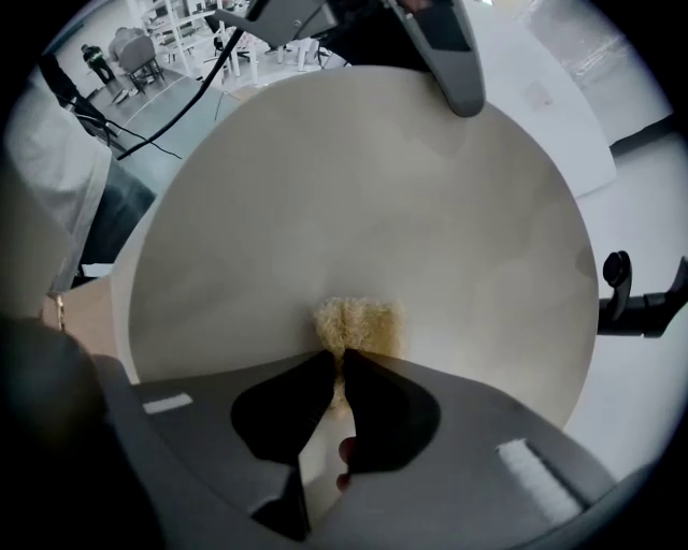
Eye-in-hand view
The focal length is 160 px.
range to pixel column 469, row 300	0.109m.
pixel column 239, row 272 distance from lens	0.097m.
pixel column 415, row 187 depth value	0.103m.
